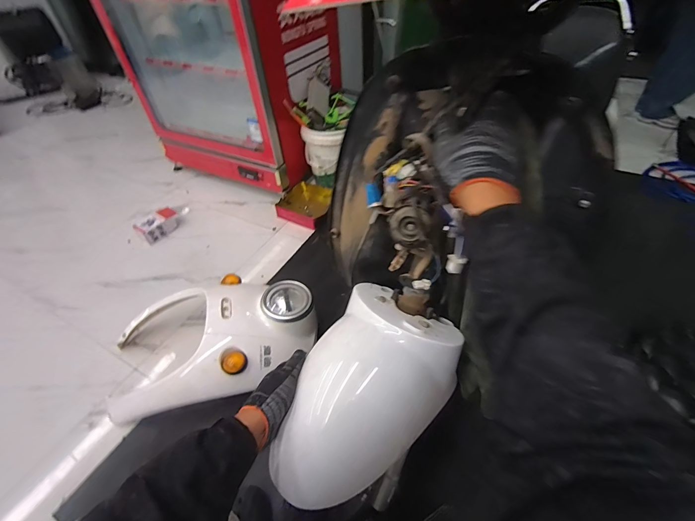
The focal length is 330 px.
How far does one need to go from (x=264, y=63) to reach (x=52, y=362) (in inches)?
53.74

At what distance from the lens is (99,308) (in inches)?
51.60

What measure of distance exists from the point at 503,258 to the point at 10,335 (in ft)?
5.713

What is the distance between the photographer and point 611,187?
170.3 cm

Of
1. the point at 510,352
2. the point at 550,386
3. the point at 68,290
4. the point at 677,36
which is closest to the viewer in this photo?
the point at 550,386

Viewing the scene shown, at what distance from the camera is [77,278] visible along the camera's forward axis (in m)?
1.376

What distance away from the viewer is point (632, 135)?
68.38 inches

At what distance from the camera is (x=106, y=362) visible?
3.956ft

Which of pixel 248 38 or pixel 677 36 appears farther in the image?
pixel 677 36

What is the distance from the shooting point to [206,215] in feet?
5.664

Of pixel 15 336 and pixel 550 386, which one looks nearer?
pixel 550 386

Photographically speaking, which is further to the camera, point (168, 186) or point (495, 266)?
point (168, 186)

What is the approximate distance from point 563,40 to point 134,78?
6.154 feet

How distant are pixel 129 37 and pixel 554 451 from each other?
7.972 feet

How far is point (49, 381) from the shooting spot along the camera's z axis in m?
1.140

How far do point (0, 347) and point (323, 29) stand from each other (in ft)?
5.951

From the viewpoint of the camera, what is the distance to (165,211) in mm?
1547

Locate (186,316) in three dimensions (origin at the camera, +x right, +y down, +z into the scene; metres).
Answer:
(-0.606, 0.212, 1.245)

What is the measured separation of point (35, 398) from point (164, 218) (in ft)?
2.622

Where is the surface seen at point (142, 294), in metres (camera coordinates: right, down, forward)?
(-0.840, 0.139, 1.356)

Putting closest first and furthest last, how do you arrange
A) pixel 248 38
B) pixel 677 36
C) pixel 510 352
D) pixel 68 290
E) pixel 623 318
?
pixel 510 352 → pixel 623 318 → pixel 248 38 → pixel 68 290 → pixel 677 36

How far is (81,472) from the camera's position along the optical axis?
2.992ft

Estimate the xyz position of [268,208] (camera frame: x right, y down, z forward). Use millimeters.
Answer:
(-389, -256, 1634)
